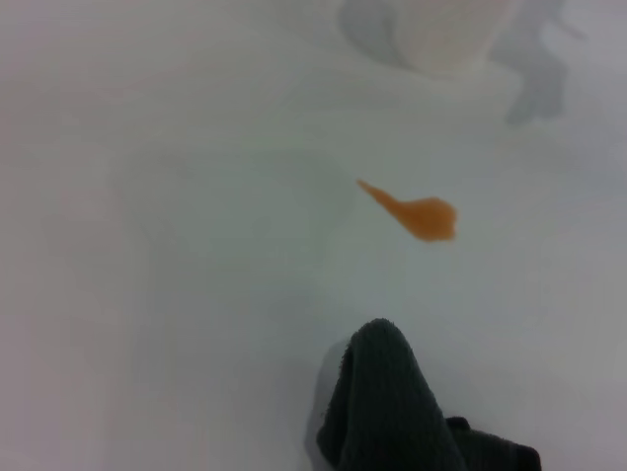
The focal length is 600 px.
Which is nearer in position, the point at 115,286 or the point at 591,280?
the point at 115,286

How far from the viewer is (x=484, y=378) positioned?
0.230 metres

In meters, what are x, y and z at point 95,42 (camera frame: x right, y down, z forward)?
(-0.105, -0.092, 0.290)

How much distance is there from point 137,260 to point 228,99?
0.099 metres

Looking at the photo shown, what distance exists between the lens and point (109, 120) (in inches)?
10.41

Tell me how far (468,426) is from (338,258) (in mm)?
80

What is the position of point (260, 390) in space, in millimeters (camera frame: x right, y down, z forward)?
(-19, 54, 209)

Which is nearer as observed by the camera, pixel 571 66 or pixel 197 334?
pixel 197 334

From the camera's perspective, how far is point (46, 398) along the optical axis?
193 mm

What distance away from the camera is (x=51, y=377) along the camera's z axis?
0.647 ft

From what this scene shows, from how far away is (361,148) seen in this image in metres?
0.287

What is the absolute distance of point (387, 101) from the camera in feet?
1.018

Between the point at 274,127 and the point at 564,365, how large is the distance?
0.161m

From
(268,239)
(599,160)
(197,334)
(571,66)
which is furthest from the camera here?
(571,66)

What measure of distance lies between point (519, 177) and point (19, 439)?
24.0 centimetres

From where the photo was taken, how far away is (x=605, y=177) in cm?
31.1

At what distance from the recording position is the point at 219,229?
244 millimetres

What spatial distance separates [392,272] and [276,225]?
52 millimetres

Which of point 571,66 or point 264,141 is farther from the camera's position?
point 571,66

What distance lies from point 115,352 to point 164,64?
0.491ft

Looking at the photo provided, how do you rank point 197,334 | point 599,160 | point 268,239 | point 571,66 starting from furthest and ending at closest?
point 571,66 → point 599,160 → point 268,239 → point 197,334

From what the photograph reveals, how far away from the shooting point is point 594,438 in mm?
225

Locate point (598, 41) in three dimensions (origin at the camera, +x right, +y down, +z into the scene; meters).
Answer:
(0.178, -0.121, 0.383)
